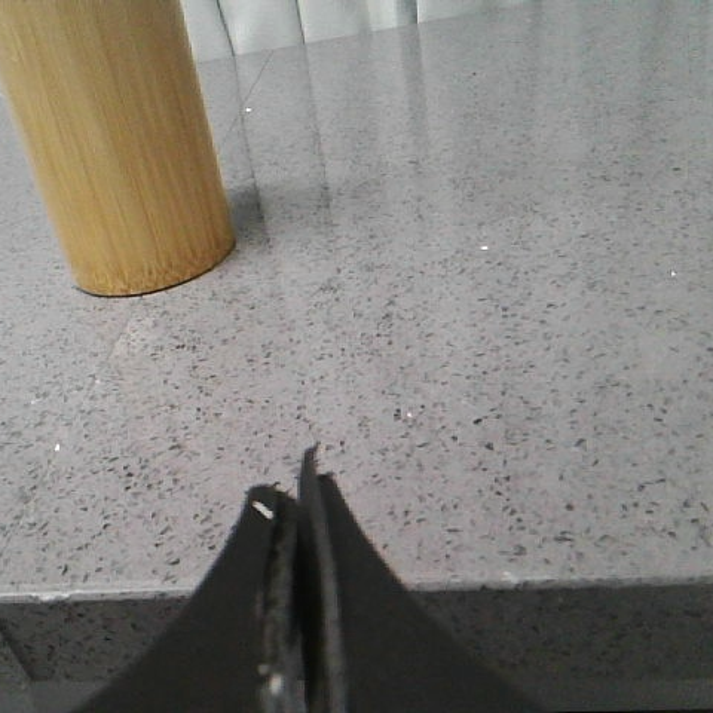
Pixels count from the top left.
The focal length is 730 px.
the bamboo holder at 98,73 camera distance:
274 mm
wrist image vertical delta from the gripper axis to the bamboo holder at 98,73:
Up: 67 mm
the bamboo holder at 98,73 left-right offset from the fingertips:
Left: 72 mm
